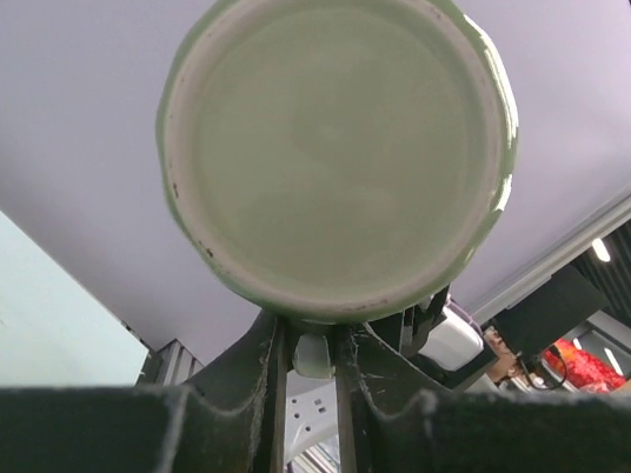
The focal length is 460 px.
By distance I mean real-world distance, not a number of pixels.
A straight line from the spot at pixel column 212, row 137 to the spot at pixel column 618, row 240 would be 440.2 cm long.
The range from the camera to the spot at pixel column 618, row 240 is 372.2 cm.
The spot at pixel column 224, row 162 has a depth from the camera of 10.8 cm.
